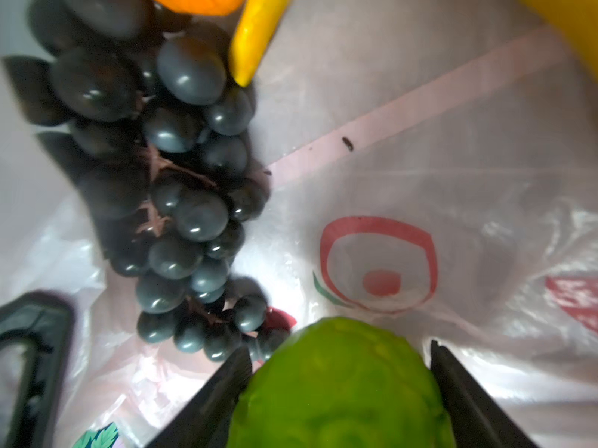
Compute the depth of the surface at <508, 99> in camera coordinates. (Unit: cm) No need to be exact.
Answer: Looks like 6 cm.
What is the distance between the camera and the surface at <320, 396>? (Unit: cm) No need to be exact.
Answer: Looks like 7 cm.
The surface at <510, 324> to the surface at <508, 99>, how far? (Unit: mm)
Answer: My estimate is 71 mm.
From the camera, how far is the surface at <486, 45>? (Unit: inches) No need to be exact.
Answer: It's about 2 in away.
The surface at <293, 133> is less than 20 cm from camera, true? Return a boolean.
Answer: true
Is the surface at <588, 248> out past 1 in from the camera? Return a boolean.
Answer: true
